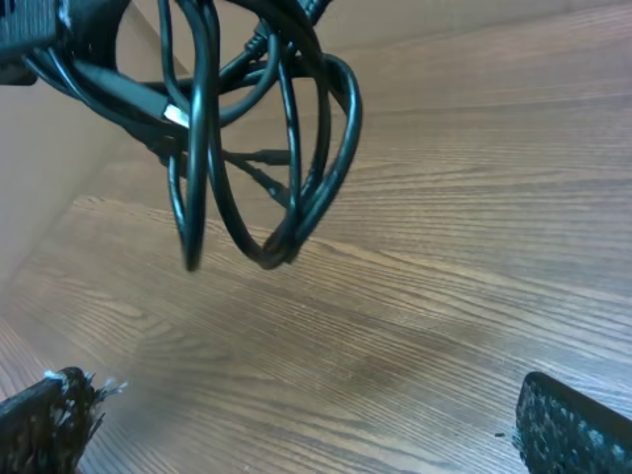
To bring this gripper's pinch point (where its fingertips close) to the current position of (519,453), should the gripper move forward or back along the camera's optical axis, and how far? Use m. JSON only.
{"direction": "forward", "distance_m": 0.205}

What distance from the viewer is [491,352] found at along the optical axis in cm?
34.7

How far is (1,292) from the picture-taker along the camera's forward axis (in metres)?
0.834

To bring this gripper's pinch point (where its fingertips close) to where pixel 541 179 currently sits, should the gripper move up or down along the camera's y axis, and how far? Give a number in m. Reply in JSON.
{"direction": "up", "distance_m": 0.090}

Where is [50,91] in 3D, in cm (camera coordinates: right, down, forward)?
(-54.7, -30.0, 86.8)

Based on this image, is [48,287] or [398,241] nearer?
[398,241]

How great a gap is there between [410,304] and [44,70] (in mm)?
341

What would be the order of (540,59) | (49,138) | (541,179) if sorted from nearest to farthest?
(541,179), (540,59), (49,138)

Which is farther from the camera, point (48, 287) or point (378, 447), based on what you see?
point (48, 287)

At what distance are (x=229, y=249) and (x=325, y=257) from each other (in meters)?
0.154

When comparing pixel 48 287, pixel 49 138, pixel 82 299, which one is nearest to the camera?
pixel 82 299

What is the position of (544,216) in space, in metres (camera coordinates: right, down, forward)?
(0.210, -0.019, 0.392)

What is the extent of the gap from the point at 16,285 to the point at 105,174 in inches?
11.05

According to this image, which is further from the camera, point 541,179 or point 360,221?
point 360,221

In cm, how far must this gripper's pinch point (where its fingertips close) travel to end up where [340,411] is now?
30.8

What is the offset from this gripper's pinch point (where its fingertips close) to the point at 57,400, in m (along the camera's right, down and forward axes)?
(-0.047, -0.004, -0.016)

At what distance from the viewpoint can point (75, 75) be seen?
140mm

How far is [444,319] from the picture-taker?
38.1 cm

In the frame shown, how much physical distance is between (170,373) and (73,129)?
2.220 feet

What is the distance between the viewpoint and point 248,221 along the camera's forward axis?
0.590 meters

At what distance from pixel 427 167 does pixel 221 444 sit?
1.201 ft

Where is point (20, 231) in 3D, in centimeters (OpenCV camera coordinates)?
(-61.4, -1.2, 87.5)

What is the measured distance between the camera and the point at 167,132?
0.472 ft

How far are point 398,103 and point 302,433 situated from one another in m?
0.431

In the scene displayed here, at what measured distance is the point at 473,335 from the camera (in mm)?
361

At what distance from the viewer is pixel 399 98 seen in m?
0.589

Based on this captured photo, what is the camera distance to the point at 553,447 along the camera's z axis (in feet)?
0.273
